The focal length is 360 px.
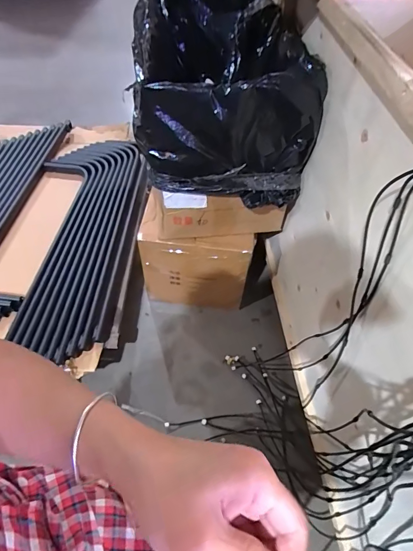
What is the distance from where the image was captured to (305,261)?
928mm

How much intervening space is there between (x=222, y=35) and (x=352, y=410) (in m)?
1.02

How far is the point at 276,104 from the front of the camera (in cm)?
65.7

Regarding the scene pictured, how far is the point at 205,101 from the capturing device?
629 millimetres

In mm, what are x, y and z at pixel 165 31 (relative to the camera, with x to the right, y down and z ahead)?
(-117, -695, 995)

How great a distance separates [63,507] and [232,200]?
2.166 ft

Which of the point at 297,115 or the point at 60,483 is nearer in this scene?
the point at 60,483

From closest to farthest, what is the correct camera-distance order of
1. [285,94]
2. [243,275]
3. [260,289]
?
[285,94] < [243,275] < [260,289]

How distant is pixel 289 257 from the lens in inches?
40.41

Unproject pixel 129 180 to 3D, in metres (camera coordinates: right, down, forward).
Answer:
(-0.301, -0.372, 1.385)

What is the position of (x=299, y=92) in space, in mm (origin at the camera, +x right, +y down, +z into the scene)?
(165, -326, 631)

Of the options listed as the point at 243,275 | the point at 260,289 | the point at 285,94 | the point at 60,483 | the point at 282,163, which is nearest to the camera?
the point at 60,483

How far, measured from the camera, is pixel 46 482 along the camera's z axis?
1.308ft

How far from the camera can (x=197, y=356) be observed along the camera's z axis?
3.643ft

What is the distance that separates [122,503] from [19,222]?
1.16 m

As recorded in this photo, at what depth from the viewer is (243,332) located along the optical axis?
3.840 feet

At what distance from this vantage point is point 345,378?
2.323ft

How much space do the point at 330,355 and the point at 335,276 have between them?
159 millimetres

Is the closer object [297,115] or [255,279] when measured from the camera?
[297,115]

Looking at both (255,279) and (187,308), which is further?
(255,279)

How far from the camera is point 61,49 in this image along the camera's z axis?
2.20 metres

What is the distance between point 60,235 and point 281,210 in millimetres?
770

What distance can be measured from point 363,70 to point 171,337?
863mm
